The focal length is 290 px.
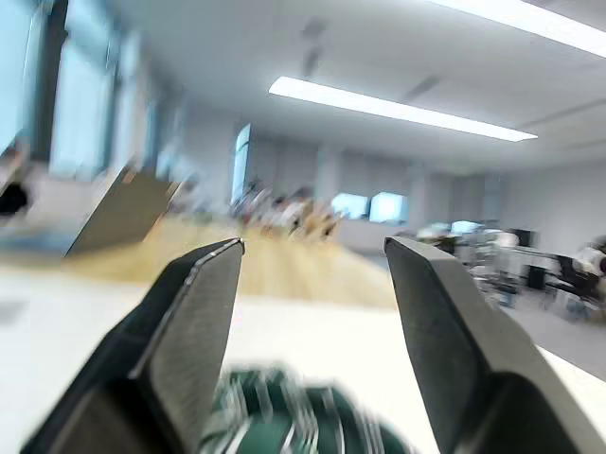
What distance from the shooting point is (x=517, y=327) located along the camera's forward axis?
0.198ft

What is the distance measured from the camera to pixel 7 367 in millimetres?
208

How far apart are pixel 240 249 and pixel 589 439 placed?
0.092 metres

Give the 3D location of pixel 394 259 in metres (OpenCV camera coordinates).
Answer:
(0.029, 0.006, 0.095)

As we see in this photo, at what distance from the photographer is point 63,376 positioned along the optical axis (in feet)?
0.705

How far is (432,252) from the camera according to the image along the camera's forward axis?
0.079 meters

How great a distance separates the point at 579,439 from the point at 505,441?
0.043 feet

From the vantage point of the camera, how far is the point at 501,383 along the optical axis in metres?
0.052

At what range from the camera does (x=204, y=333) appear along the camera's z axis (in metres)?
0.072

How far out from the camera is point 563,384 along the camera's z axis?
5.0cm

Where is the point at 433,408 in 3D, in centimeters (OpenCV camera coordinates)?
(3.1, 4.1, 7.1)

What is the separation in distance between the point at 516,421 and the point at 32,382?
0.286m

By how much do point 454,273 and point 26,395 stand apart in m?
0.271

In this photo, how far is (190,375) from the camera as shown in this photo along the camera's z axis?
66 millimetres

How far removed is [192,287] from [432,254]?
0.060m

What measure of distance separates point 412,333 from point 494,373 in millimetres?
28

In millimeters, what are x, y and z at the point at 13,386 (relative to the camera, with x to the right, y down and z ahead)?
(-201, 101, 193)

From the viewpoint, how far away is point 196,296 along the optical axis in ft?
0.221
